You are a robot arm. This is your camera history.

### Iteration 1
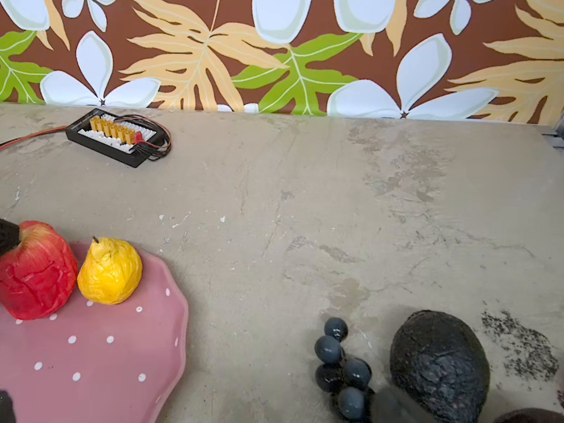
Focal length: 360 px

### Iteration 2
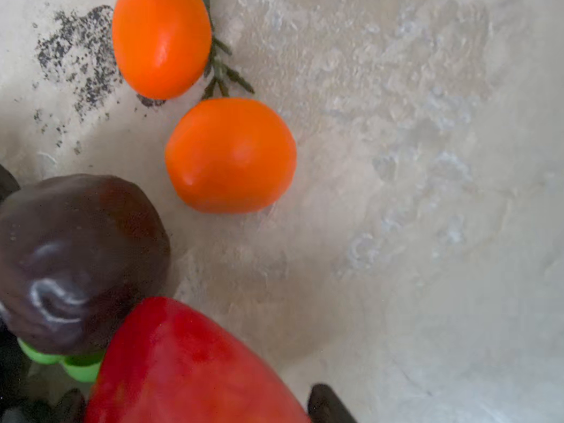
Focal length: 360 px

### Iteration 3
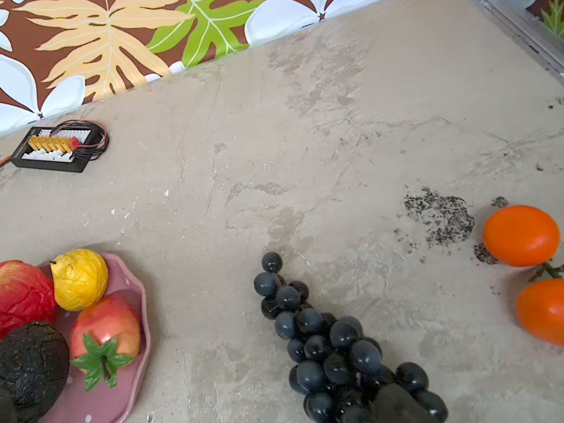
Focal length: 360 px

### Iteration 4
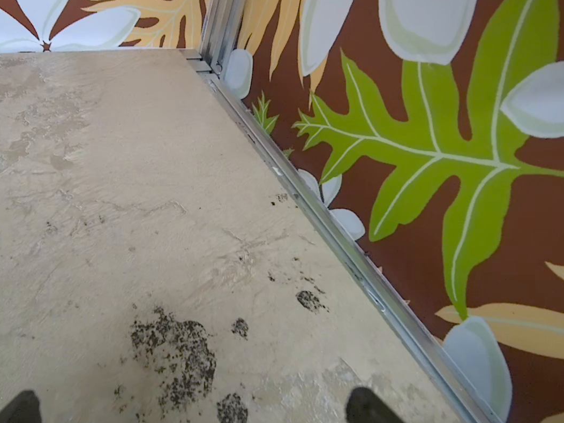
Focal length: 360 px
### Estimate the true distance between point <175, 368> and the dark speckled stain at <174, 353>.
0.8 centimeters

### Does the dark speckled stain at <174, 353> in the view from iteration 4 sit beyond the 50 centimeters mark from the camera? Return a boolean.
false

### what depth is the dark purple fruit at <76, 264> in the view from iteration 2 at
8.8 centimeters

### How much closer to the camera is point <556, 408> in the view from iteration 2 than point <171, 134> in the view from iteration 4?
19.9 centimeters

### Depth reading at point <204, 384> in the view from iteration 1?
28.0 centimeters

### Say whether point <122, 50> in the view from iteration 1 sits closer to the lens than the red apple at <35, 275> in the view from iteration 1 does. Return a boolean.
false

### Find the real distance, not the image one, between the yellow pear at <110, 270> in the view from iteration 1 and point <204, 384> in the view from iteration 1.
11.4 centimeters

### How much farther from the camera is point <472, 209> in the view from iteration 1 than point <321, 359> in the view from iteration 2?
33.1 centimeters

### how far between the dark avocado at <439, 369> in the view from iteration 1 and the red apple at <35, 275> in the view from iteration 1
29.5 centimeters

